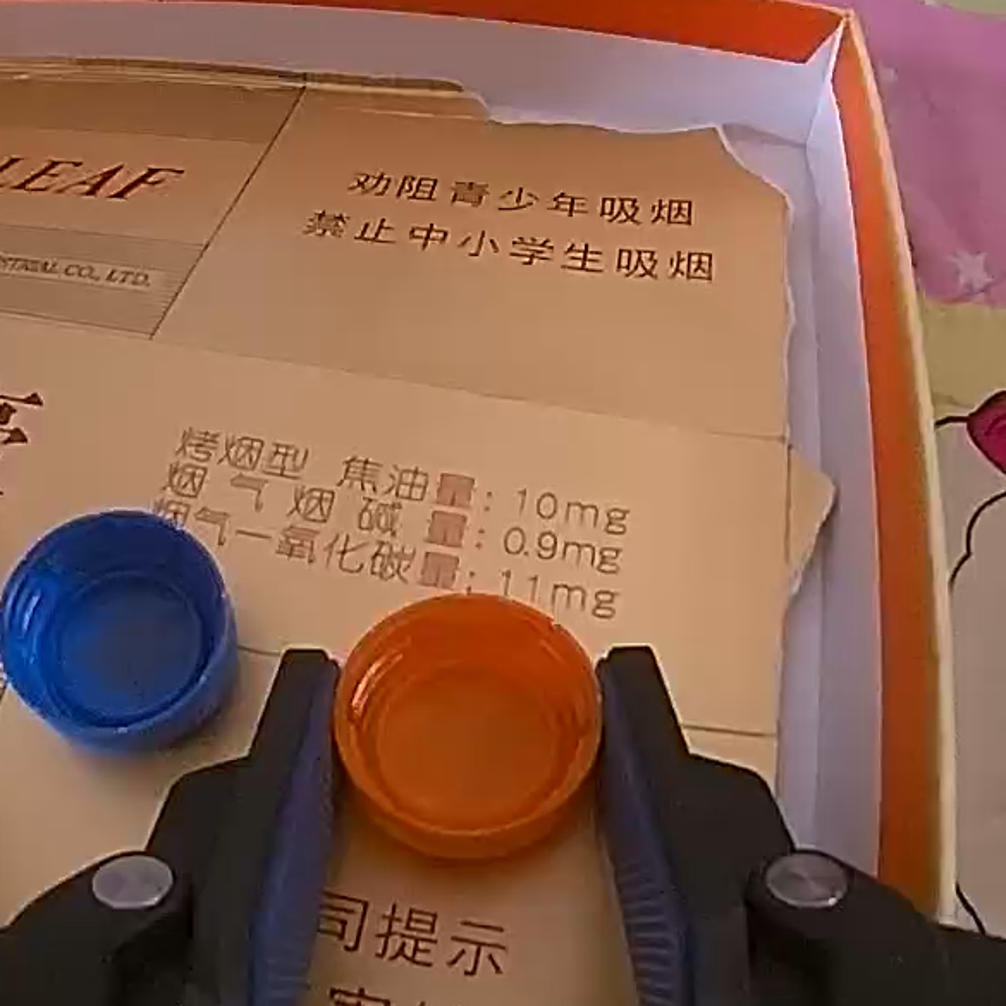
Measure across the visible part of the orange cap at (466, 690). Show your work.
Physical span ≈ 3.1 cm
Endpoints: (466, 595), (466, 858)
Span in the image = 858 - 595 = 263 px
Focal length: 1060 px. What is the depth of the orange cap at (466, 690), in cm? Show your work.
Distance from the camera = focal length · physical span / span in the image = 1060 · 3.1 / 263 = 12.5 cm
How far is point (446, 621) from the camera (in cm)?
12.1
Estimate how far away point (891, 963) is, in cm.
6.7
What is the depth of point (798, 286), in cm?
17.7
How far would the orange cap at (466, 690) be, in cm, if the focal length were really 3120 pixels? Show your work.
Distance from the camera = focal length · physical span / span in the image = 3120 · 3.1 / 263 = 36.8 cm
